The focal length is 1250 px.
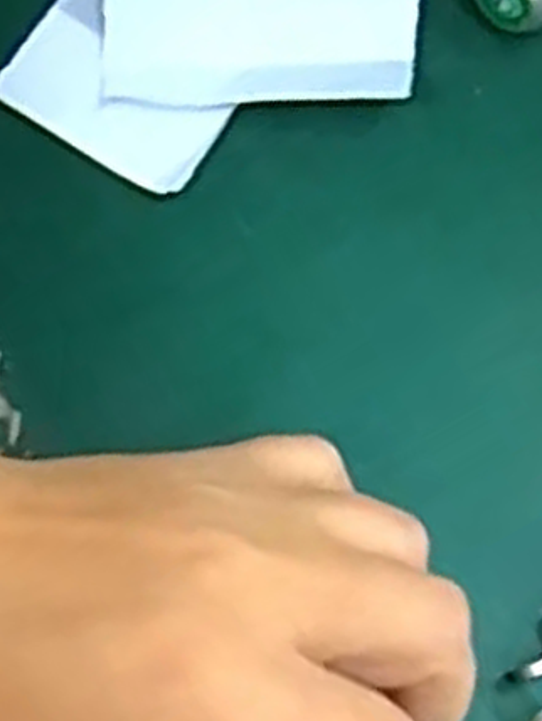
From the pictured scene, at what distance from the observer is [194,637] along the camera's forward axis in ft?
0.671

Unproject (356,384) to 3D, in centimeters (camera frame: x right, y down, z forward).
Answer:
(1.9, 0.6, 29.0)

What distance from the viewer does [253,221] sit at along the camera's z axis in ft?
0.972

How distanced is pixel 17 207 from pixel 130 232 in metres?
0.028

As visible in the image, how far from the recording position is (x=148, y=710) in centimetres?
20.1

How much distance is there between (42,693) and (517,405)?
0.446 feet

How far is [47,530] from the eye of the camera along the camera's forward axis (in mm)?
222

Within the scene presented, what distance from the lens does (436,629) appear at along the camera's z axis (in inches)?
8.94

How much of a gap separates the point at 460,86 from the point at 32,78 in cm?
10.4

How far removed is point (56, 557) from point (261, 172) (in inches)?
4.73

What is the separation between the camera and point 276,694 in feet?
0.674

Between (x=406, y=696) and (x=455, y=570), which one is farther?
(x=455, y=570)

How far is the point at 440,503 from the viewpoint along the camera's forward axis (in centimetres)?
28.4

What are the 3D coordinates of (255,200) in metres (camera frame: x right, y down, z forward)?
(-0.004, -0.038, 0.298)

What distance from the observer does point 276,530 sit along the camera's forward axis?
226 mm

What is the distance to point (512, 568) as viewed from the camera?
279 millimetres

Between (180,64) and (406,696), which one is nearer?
(406,696)

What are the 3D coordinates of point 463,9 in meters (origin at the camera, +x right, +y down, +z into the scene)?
(0.047, -0.086, 0.314)

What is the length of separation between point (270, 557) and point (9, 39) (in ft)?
0.510

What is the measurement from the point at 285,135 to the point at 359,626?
131 millimetres
